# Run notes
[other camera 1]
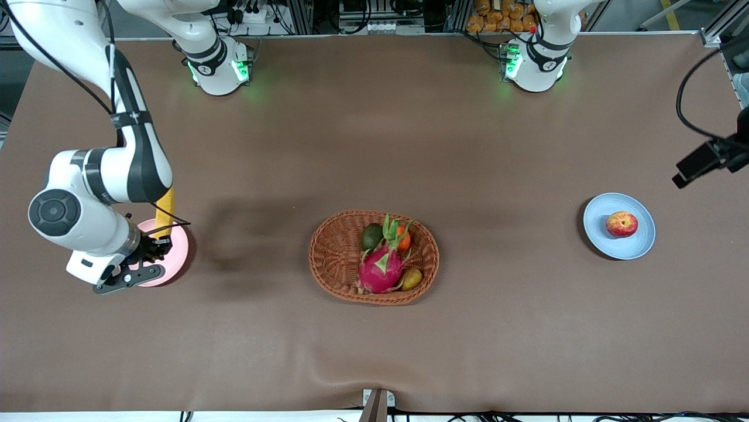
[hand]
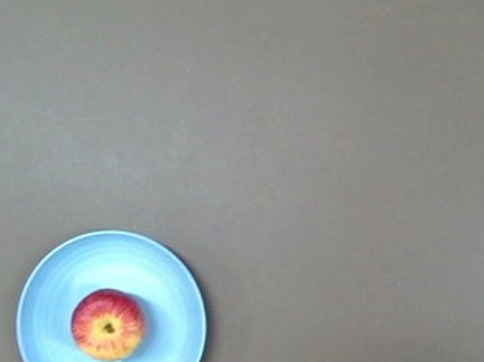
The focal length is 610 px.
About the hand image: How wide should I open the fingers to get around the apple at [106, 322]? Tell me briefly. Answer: Side to side, the width of the apple at [106, 322] is about 2.7 inches.
